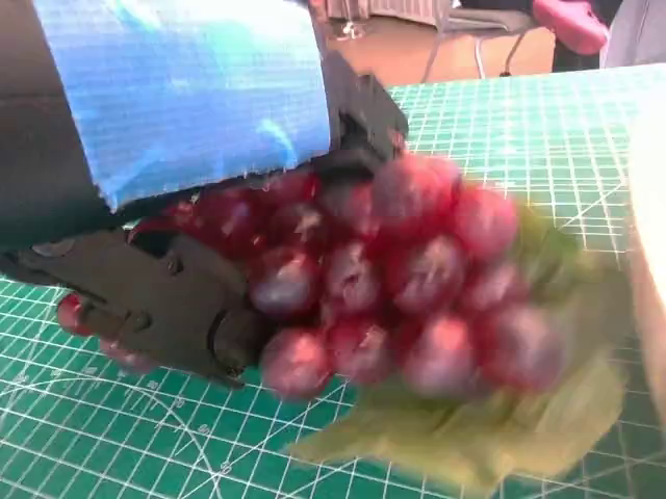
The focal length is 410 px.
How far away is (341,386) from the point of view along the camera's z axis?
132 millimetres

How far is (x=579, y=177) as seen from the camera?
0.645ft

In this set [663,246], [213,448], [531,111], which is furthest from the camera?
[531,111]

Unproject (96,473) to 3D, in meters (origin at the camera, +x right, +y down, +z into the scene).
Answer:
(-0.074, 0.070, 0.127)

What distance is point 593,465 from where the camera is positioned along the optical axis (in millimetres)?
99

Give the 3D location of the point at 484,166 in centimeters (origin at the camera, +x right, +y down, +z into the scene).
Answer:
(8.2, -4.6, 21.9)

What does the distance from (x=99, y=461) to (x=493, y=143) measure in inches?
9.36

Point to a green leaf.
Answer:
[520,415]

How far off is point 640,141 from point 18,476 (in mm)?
214

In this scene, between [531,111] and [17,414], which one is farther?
[531,111]

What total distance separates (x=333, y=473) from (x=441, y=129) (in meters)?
0.215

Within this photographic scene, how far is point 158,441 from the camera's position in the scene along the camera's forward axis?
13.1 centimetres

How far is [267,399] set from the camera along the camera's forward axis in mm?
134

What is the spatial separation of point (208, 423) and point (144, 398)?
1.18 inches

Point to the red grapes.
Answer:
[407, 280]

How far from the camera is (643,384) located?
11.2cm

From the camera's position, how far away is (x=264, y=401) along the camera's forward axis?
13.4 cm

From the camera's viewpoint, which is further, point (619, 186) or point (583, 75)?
point (583, 75)

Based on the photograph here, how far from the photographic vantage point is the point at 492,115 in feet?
0.857
